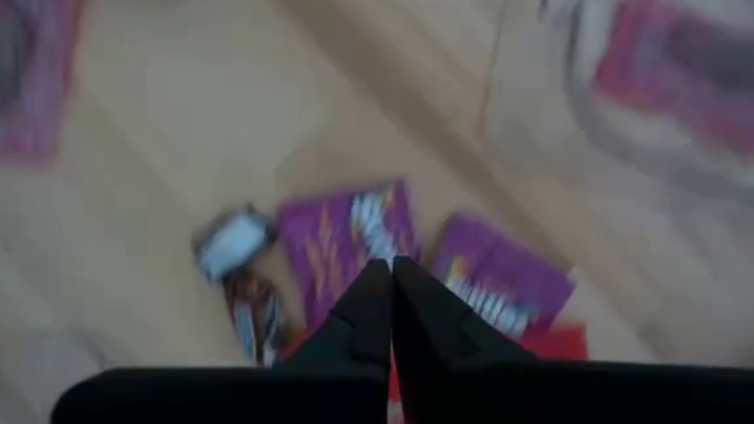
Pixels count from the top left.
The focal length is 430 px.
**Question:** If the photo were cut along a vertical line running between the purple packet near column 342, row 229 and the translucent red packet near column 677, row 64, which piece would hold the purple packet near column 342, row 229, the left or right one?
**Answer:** left

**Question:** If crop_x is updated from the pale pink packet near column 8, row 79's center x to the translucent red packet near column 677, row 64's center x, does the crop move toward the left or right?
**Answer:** right

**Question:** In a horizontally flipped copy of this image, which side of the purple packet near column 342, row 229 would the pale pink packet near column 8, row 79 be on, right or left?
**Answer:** right

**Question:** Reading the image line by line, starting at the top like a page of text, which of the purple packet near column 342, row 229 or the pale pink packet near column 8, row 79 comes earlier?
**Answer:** the pale pink packet

